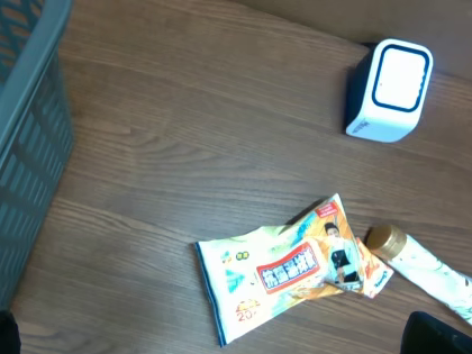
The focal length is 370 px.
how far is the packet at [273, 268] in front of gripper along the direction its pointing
~316 mm

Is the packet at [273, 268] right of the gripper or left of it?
Right

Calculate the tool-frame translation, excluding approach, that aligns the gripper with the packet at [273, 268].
Right: 90 mm / down: 210 mm

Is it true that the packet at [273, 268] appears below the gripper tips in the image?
No

